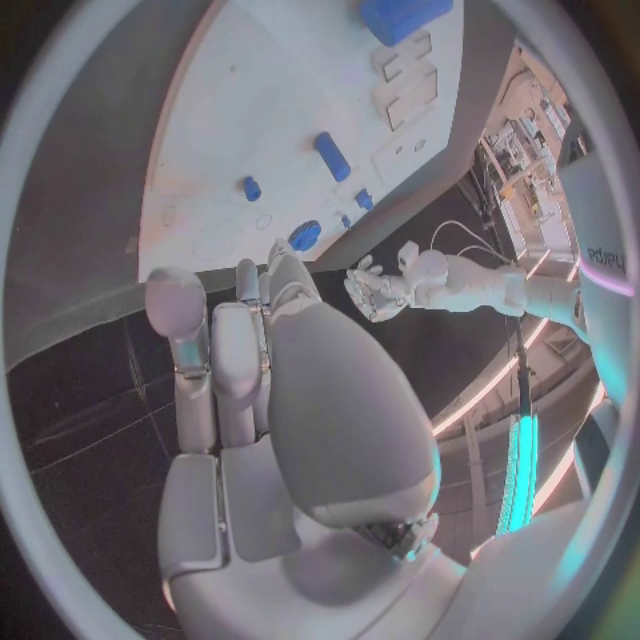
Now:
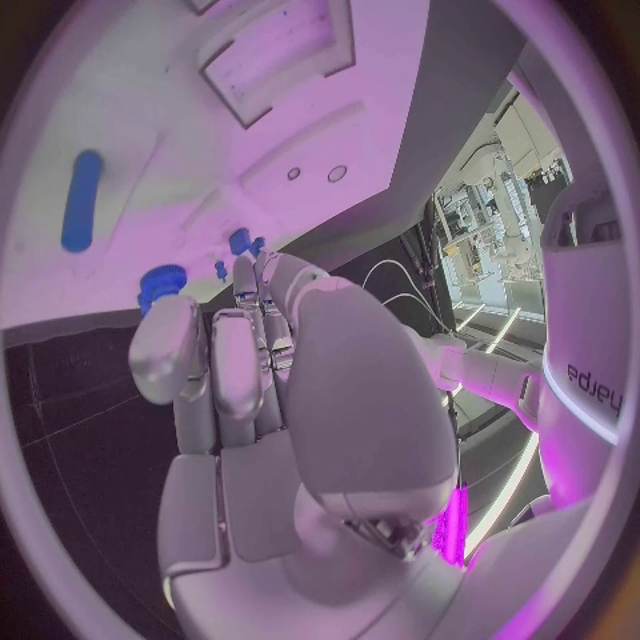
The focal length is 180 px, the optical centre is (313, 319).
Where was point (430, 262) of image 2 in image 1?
[487, 203]
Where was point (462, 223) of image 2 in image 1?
[513, 161]
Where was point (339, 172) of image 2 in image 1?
[421, 144]
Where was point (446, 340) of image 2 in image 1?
[508, 269]
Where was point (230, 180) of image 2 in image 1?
[367, 157]
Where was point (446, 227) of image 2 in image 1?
[498, 168]
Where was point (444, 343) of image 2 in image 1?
[507, 271]
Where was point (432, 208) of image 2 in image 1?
[481, 151]
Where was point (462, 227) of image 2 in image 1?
[514, 165]
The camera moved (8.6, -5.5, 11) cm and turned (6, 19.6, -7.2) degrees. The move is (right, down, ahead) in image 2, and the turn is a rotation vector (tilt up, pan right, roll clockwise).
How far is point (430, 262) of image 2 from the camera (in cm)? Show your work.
In image 1: (487, 203)
Lens distortion: too large to triangulate
Depth: about 60.0 cm
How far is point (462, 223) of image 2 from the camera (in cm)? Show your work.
In image 1: (513, 161)
Lens distortion: too large to triangulate
Depth: about 232.3 cm
